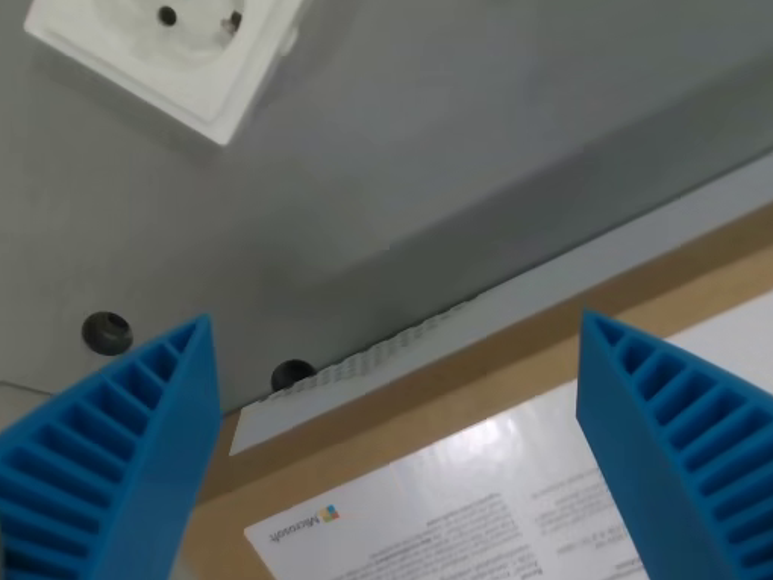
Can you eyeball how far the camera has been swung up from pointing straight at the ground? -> approx. 22°
